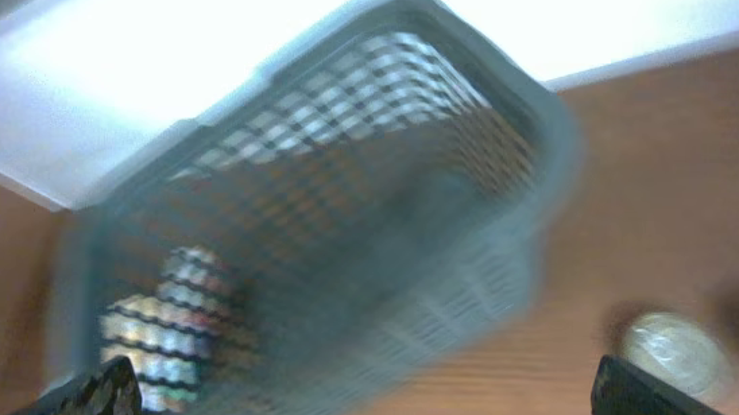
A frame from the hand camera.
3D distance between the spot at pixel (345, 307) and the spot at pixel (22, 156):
78.1 cm
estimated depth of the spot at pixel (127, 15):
58.8 cm
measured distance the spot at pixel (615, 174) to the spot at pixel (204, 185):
49.8 cm
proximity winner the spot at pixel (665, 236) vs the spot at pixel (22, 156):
the spot at pixel (665, 236)
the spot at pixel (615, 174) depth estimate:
53.4 cm
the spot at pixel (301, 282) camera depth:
62.1 cm
